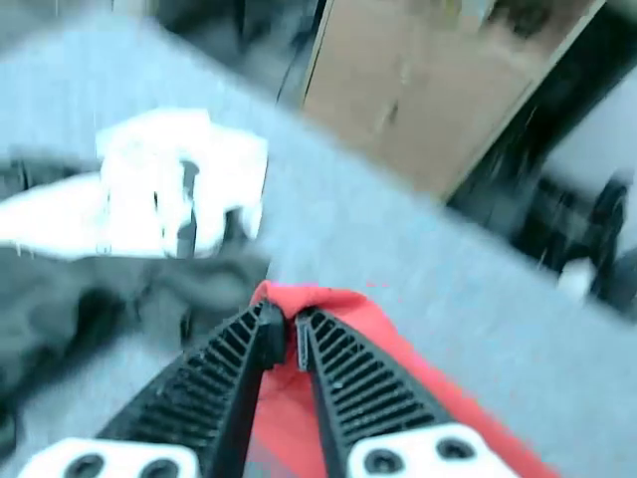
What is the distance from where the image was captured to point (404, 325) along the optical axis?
428 millimetres

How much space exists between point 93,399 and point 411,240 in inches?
13.11

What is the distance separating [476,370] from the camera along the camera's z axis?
1.358 ft

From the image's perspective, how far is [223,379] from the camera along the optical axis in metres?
0.10

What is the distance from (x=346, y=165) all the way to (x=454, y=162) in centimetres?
71.5

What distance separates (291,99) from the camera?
1.58 m

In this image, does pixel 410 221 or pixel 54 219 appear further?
pixel 410 221

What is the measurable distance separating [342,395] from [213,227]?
0.37 metres

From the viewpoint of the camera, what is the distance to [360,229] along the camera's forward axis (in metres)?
0.49

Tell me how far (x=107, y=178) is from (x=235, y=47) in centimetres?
140.5

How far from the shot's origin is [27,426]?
1.059 feet

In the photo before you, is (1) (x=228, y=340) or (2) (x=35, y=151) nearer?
(1) (x=228, y=340)

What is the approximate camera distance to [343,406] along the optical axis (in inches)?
3.37

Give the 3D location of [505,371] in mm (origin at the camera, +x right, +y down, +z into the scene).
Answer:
(182, 128, 419)

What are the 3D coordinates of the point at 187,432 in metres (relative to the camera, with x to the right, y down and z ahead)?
(-0.021, 0.035, 0.079)

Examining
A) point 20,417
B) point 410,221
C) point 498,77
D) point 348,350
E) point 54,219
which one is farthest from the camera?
point 498,77

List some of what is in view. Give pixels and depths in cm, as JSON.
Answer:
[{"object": "dark garment", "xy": [90, 299], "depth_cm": 36.5}, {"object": "wooden cabinet", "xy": [427, 90], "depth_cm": 105.9}]

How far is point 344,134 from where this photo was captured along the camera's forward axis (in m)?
1.23
